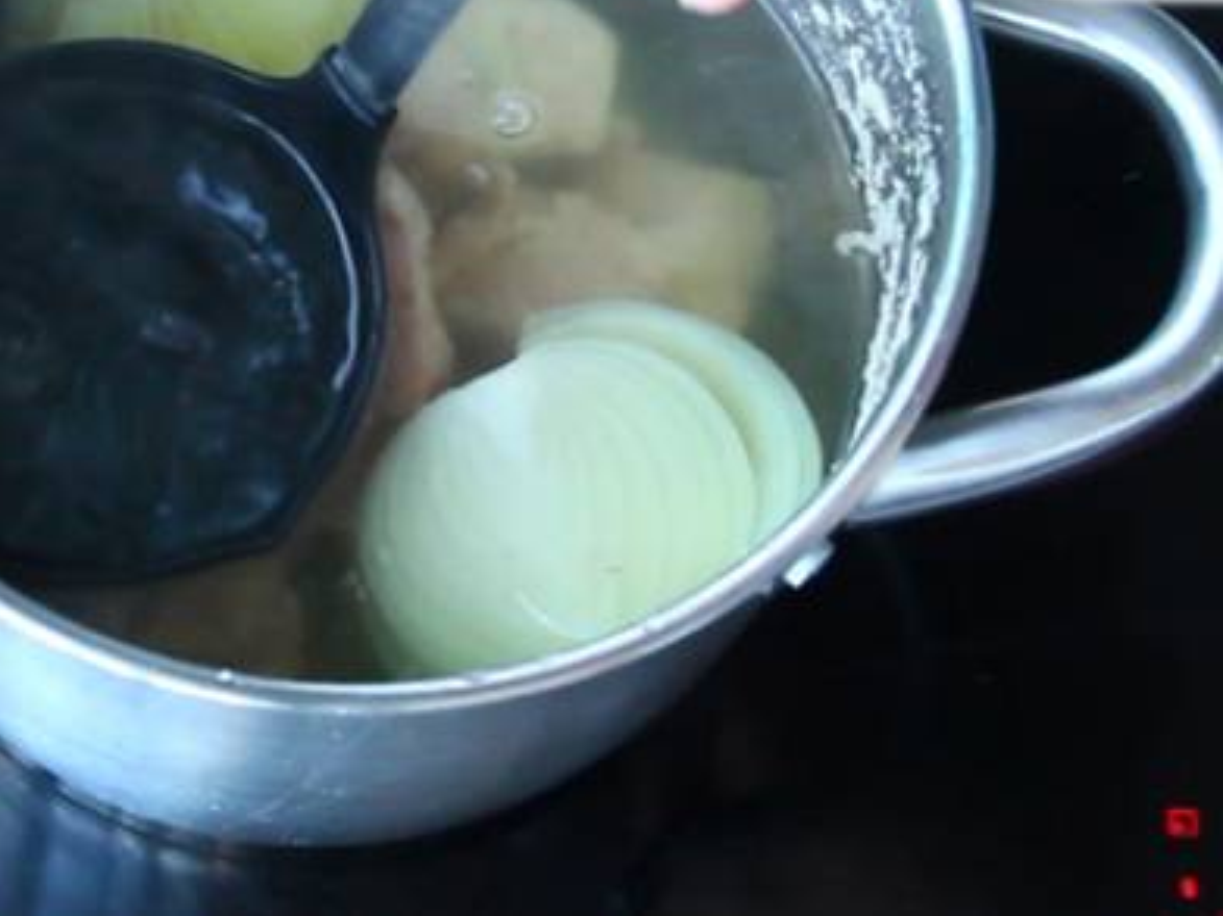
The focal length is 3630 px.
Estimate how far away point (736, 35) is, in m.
0.75
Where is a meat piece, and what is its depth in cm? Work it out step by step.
Pixel: (605, 248)
Opposite edges: (433, 276), (771, 217)
Size in the image = √((771 − 433)² + (276 − 217)²) = 343 px
Physical size ≈ 6.7 cm
Depth = focal length × physical size / size in the image = 3630 × 6.7 / 343 = 70.9 cm
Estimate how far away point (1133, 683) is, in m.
0.70
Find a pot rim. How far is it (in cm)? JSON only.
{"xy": [23, 604], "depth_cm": 56.0}
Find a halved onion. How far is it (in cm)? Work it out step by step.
Pixel: (548, 508)
Opposite edges: (367, 592), (733, 423)
Size in the image = √((733 − 367)² + (592 − 423)²) = 403 px
Physical size ≈ 7.3 cm
Depth = focal length × physical size / size in the image = 3630 × 7.3 / 403 = 65.8 cm
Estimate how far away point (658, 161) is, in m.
0.73
